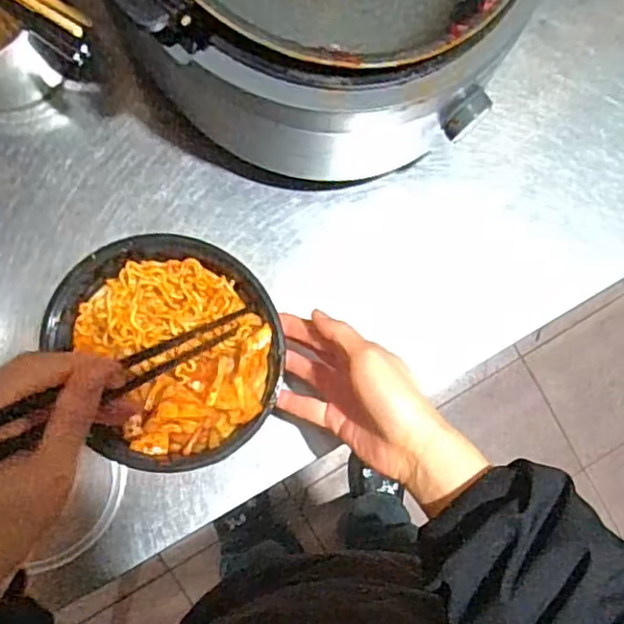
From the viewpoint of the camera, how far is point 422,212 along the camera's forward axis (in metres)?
0.615

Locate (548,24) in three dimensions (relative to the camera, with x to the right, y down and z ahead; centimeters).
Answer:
(22.4, -25.5, 63.5)

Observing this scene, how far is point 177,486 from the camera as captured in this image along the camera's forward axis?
0.556m

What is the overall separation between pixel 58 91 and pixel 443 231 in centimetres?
35.0

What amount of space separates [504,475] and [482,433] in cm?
109.0

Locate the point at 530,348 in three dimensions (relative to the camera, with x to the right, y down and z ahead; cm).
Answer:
(52.6, 9.5, 146.7)

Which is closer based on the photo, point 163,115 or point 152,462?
point 152,462

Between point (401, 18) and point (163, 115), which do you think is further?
point (163, 115)

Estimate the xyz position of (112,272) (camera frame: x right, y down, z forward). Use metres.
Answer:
(-0.143, -0.021, 0.500)

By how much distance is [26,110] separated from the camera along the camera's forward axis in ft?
1.987

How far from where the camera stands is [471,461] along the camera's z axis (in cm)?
38.9

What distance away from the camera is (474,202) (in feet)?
2.033

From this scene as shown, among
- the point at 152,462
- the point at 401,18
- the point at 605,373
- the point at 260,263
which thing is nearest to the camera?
the point at 152,462

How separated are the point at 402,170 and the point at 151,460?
1.124ft

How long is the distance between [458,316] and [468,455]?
0.239m

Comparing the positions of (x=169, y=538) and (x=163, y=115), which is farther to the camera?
(x=163, y=115)

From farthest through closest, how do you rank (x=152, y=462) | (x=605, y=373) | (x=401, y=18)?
1. (x=605, y=373)
2. (x=401, y=18)
3. (x=152, y=462)

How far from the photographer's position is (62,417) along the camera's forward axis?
33.8cm

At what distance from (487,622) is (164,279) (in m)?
0.336

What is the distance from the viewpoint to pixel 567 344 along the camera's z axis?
1.488 meters

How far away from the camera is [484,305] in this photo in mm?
608

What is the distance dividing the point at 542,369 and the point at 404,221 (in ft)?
3.282

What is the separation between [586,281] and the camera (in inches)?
23.87
